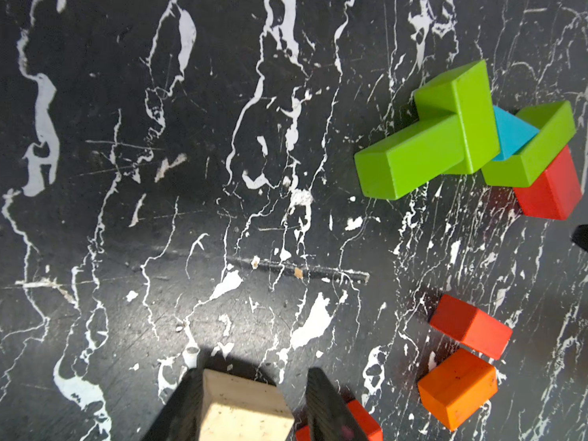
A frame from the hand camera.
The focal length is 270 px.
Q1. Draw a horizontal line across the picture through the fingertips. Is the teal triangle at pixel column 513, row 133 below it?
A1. No

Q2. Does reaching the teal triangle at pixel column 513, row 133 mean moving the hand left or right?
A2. Right

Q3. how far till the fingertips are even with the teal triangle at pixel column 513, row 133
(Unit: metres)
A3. Approx. 0.131 m

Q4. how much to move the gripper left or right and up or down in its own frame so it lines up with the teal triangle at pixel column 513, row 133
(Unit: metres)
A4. Right: 0.178 m; up: 0.063 m

